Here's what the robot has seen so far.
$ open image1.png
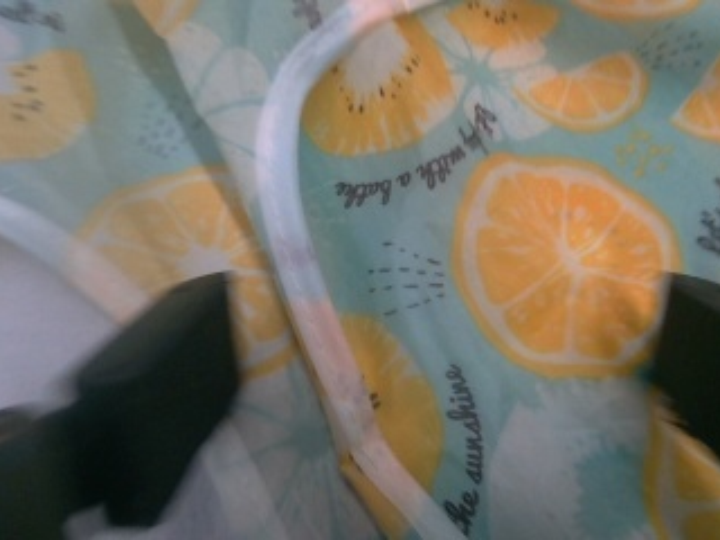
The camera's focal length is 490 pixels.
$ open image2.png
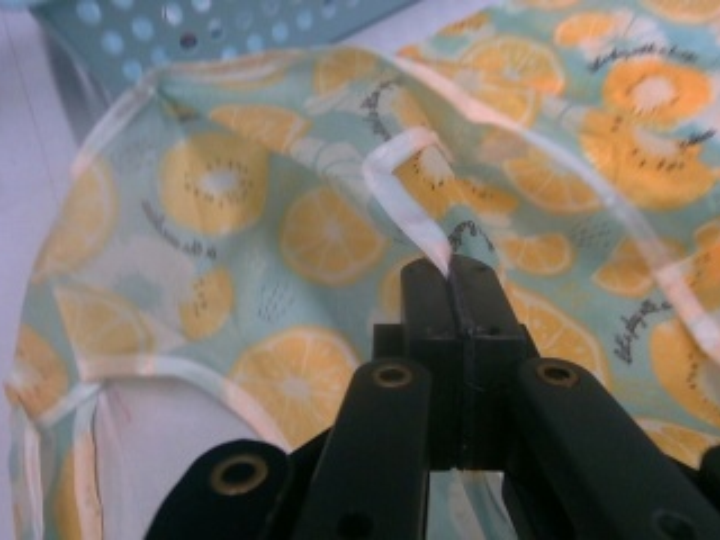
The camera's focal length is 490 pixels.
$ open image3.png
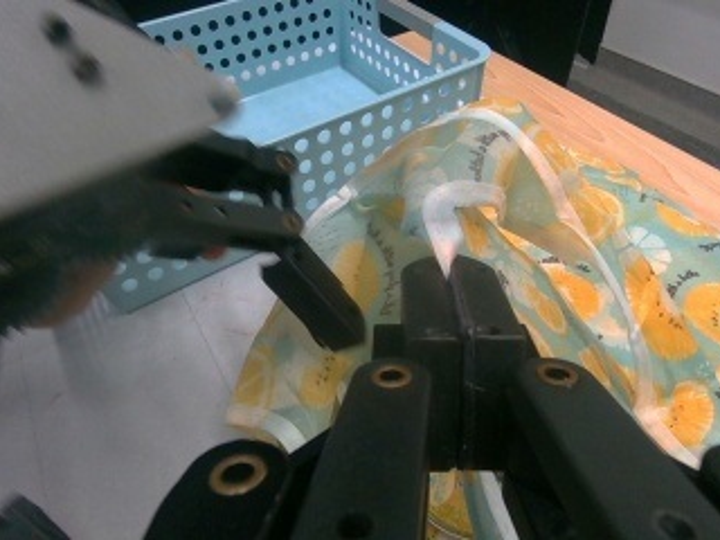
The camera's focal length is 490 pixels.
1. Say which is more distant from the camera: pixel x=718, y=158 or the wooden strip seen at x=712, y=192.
pixel x=718, y=158
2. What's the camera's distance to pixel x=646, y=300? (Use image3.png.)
25.1cm
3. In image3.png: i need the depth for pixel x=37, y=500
23.8cm
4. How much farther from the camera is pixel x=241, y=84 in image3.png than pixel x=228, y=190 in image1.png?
33.8cm
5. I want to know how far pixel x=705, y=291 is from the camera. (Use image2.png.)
16.6cm
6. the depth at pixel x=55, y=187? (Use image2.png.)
27.4cm
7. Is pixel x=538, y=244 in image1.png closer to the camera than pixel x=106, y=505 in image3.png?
yes
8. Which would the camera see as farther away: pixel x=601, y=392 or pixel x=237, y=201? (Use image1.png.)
pixel x=237, y=201
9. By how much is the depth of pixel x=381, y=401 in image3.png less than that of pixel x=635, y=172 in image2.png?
12.3cm
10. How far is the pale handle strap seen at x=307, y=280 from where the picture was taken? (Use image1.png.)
10.5cm
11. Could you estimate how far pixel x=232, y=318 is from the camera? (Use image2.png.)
20.5cm
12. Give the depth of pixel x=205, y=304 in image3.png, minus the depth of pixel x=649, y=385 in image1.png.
21.3cm
